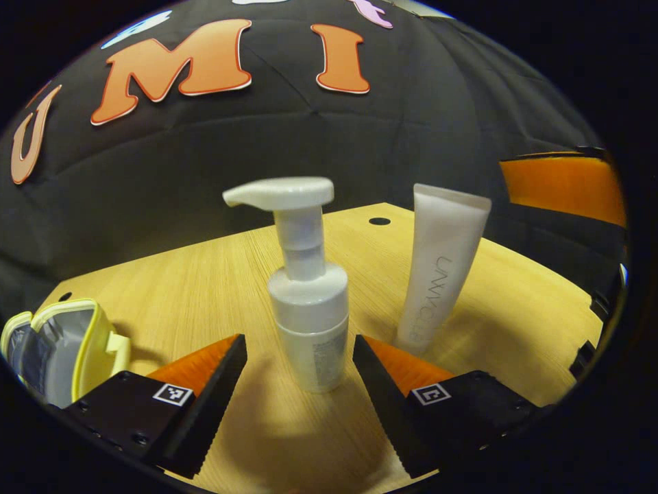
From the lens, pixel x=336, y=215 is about 62 centimeters away.
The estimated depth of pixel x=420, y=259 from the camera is 15 centimeters.
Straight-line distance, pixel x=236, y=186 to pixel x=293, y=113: 25 centimeters.
